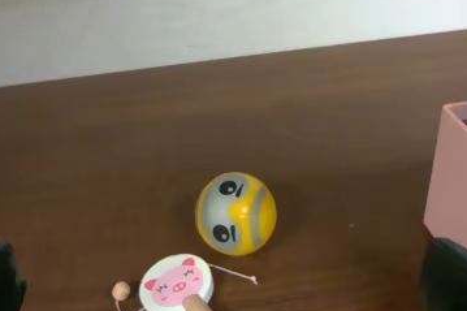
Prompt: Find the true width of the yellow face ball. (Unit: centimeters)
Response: 5.4 cm

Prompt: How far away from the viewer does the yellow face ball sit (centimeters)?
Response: 28.2 cm

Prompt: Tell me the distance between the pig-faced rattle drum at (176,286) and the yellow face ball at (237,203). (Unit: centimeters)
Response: 6.9 cm

